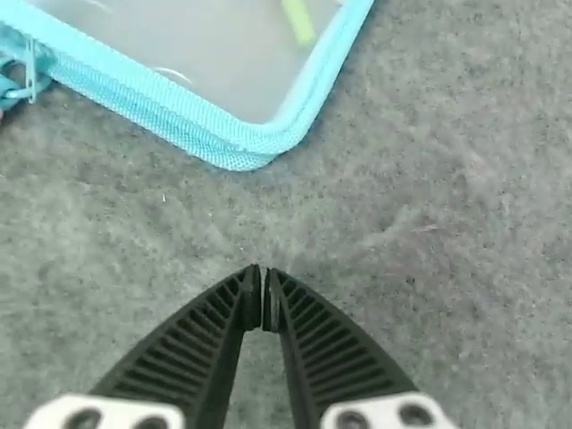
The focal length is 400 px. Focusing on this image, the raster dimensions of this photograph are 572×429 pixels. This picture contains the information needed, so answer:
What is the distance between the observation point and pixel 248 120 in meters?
0.17

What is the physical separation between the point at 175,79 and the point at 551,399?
0.21 meters

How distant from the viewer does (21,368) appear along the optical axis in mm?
133

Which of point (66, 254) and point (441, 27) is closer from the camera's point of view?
point (66, 254)

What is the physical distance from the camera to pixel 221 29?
0.18m

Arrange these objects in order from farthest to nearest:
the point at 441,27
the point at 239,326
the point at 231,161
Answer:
the point at 441,27 → the point at 231,161 → the point at 239,326

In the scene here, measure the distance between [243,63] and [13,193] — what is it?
4.12 inches

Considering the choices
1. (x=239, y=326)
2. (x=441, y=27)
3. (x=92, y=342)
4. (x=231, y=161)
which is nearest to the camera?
(x=239, y=326)

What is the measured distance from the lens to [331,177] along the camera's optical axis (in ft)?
0.57

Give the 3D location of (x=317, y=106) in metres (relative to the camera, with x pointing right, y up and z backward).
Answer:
(0.009, 0.041, -0.152)

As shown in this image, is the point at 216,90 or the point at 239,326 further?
the point at 216,90

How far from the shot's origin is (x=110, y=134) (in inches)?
6.27

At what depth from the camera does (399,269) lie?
0.555 ft

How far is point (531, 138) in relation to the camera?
0.20 m

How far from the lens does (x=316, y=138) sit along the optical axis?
0.585ft

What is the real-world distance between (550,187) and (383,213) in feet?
0.29

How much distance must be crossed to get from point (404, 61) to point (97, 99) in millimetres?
141

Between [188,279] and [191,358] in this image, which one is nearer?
[191,358]

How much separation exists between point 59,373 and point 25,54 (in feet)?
0.39

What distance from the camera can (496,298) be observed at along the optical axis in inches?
6.88

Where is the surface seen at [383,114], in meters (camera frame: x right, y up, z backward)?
(0.042, 0.047, -0.189)

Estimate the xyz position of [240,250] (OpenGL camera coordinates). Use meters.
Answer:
(-0.021, -0.014, -0.157)

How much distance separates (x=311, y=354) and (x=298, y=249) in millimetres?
72
